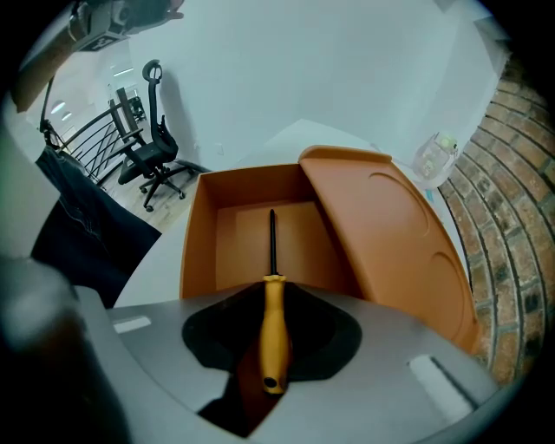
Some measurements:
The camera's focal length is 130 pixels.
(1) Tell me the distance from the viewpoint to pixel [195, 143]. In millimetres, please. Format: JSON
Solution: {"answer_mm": 957}
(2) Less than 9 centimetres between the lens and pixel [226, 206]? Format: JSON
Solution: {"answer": false}
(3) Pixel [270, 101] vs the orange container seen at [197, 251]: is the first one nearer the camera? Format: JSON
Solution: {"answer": false}
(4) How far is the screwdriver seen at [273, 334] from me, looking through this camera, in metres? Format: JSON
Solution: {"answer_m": 0.089}
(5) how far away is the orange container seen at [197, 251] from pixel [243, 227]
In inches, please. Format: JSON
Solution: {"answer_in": 2.5}
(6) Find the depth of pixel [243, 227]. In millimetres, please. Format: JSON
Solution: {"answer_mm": 149}
